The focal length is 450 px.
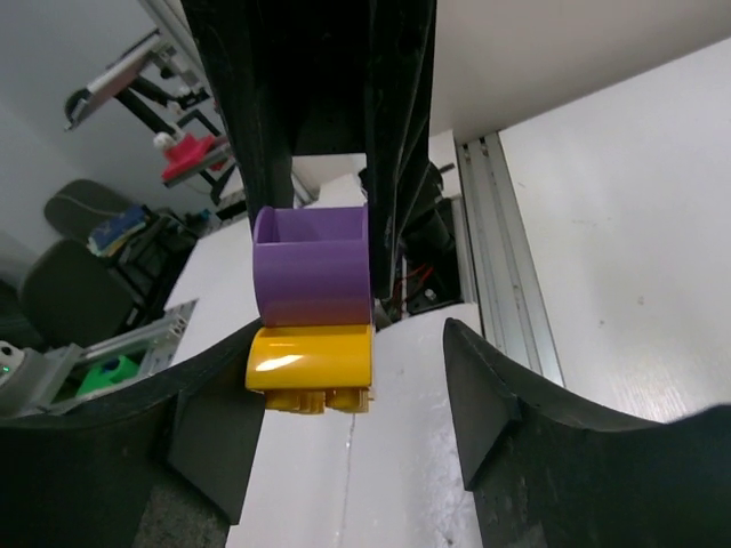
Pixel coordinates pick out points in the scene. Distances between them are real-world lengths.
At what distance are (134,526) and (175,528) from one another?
0.039 ft

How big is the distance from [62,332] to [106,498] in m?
2.07

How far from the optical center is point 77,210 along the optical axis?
2.59 metres

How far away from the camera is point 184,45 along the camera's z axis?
678mm

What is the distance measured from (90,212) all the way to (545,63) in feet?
9.05

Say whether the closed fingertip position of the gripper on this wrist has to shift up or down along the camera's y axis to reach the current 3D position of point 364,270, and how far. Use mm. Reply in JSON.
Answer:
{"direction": "up", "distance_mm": 19}

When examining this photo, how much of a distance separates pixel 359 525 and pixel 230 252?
62.3 cm

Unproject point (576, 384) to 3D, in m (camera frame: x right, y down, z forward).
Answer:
(0.175, 0.099, 0.388)

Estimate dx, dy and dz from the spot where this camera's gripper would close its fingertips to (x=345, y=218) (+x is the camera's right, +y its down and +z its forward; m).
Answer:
(-0.004, -0.036, -0.007)

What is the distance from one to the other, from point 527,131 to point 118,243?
2.40 metres

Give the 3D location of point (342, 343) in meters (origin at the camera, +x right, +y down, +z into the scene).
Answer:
(-0.009, 0.019, 0.118)

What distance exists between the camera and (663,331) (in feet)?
1.25

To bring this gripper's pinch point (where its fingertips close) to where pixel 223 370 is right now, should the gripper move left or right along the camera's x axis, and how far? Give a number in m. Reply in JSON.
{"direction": "left", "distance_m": 0.028}

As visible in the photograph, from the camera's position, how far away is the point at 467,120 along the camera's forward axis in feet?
2.49

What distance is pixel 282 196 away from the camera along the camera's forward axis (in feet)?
0.52

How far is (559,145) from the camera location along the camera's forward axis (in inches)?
24.30

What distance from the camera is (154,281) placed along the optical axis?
8.924 ft

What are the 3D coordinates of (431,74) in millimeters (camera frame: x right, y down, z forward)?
(21, -72, 165)

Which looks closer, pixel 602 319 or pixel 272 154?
pixel 272 154

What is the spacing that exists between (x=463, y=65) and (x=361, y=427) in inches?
21.91

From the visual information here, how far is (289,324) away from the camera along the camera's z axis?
126 millimetres

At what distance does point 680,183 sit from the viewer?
0.47m

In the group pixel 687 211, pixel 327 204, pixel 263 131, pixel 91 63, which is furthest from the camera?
pixel 91 63

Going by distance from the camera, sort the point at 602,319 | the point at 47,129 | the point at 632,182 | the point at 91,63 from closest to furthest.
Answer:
1. the point at 602,319
2. the point at 632,182
3. the point at 91,63
4. the point at 47,129

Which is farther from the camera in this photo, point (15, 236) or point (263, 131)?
point (15, 236)

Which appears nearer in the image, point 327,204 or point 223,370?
point 223,370

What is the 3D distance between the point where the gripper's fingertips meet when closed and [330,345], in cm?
3.2
